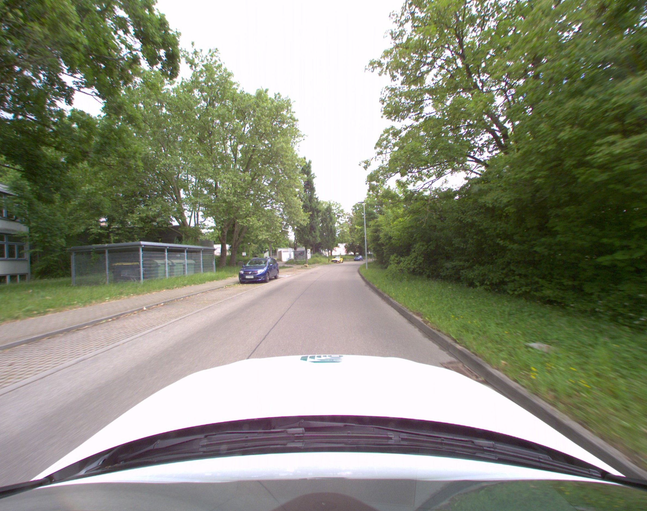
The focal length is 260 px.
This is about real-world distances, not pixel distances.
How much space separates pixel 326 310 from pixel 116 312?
242 inches

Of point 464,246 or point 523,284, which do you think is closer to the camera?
point 523,284

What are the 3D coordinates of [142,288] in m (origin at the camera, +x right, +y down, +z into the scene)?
(-8.38, 1.53, 11.97)

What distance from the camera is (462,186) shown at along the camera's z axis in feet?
25.9

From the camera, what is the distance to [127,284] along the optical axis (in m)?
13.4

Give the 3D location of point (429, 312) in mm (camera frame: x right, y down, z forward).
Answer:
(2360, 1253, 5924)

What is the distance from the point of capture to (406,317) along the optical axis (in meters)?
6.62

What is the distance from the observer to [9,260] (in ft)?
81.2

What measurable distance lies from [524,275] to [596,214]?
3421 mm

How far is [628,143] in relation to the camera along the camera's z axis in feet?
10.2

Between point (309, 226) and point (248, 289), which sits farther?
point (309, 226)

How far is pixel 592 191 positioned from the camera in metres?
4.38

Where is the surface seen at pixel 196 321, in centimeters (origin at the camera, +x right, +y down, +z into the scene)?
(-320, 164, 653)

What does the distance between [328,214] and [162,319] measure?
44.3 meters

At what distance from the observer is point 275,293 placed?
36.7 feet

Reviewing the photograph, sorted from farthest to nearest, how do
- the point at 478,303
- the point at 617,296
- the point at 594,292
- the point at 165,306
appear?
the point at 165,306, the point at 478,303, the point at 594,292, the point at 617,296

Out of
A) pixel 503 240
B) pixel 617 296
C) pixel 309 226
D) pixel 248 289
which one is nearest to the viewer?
pixel 617 296

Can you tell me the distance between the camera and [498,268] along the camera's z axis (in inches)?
319

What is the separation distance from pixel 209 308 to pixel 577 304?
8979 mm

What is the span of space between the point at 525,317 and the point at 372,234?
71.3 ft

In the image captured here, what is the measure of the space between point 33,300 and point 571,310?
16.0m

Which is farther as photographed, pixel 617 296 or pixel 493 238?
pixel 493 238

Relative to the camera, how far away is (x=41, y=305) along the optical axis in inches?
311
